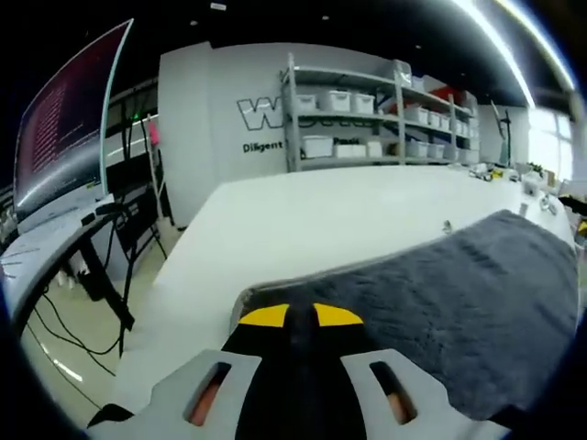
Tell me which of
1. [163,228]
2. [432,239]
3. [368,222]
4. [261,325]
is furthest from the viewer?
[163,228]

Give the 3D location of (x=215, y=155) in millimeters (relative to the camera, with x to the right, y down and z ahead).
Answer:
(-1101, -854, 2352)

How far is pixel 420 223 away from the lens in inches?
12.70

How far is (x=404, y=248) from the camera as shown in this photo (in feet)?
0.820

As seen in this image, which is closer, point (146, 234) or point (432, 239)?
point (432, 239)

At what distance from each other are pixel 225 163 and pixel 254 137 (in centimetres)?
52.5

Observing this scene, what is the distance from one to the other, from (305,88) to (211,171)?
175.1 cm

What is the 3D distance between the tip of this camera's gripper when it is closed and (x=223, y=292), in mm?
118

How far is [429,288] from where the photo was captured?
164mm

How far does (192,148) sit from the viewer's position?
2.099 meters

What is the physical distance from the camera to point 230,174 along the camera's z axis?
2494mm

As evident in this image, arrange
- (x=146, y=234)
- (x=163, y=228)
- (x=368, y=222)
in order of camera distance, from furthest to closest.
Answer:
1. (x=163, y=228)
2. (x=146, y=234)
3. (x=368, y=222)

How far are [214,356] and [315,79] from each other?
2773 mm

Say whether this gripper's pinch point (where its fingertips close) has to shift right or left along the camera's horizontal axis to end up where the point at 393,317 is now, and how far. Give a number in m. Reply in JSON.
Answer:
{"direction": "right", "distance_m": 0.085}

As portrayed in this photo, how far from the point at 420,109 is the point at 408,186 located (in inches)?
108.66

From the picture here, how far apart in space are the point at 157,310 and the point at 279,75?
2967mm

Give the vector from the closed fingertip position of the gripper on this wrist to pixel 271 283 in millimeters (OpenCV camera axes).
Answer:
(-24, 15, 65)

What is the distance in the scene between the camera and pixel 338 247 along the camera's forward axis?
0.278m

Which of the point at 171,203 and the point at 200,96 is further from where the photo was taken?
the point at 171,203

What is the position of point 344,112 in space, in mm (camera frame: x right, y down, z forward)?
(543, -1228, 1956)

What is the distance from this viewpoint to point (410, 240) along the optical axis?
269mm

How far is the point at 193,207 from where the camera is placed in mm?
2373

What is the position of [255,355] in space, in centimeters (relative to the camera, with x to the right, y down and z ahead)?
(-1.6, 5.4, 6.2)

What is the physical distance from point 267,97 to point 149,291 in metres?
2.749

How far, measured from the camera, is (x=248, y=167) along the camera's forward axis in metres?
2.526

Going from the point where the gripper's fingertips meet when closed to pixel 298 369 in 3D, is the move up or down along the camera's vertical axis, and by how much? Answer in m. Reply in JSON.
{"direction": "down", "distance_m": 0.053}
